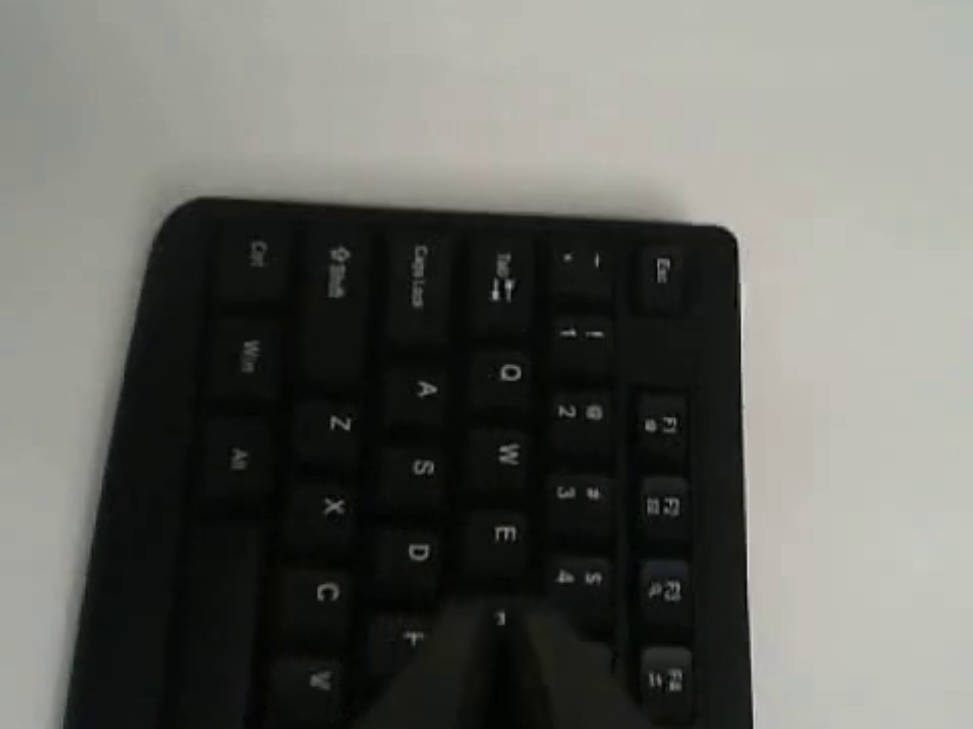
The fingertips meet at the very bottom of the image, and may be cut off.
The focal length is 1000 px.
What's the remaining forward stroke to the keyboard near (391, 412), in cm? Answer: 11.0 cm
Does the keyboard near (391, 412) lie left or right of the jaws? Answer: left
